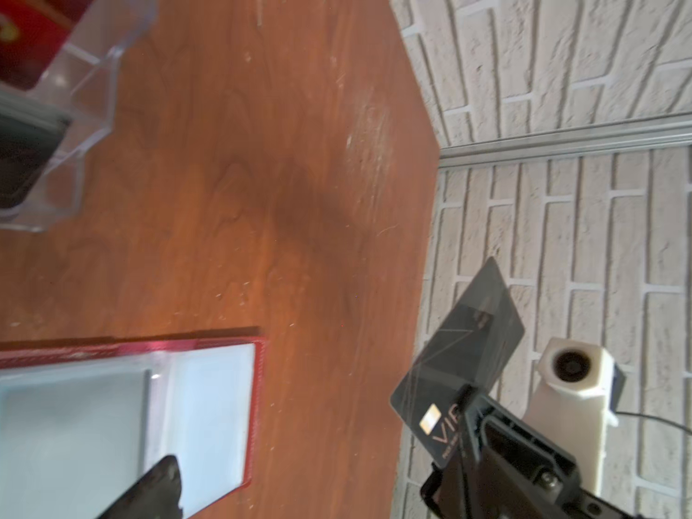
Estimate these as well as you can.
Q: Camera distance of the black card at 465,354? Round it. Tell me briefly.
A: Depth: 0.15 m.
